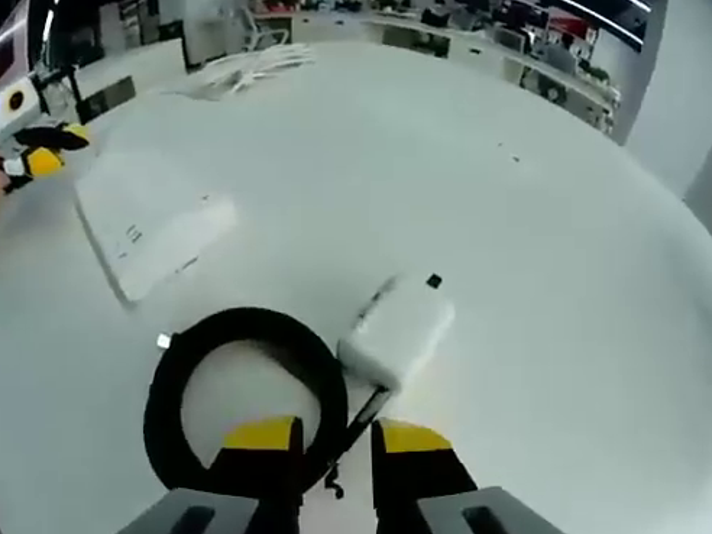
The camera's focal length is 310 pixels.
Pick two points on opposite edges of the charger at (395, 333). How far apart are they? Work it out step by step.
Actual size ≈ 5.3 cm
Edges: (360, 376), (433, 288)
Size in the image = √((433 - 360)² + (376 - 288)²) = 114 px
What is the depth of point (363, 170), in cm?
27.1
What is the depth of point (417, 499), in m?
0.06
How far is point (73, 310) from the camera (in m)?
0.16
